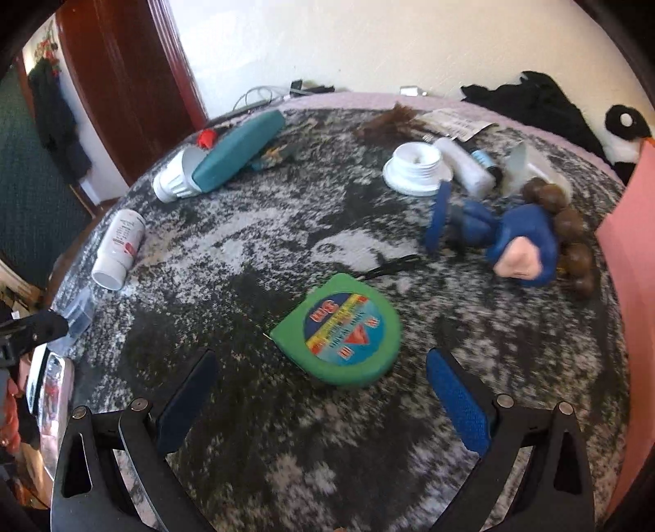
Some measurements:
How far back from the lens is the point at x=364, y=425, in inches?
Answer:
4.2
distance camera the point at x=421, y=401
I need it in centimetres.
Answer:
10.9
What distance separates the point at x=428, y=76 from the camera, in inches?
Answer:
16.0
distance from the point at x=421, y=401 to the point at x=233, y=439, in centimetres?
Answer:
10.0
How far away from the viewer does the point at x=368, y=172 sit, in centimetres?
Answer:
22.7
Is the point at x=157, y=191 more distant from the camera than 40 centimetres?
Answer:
no
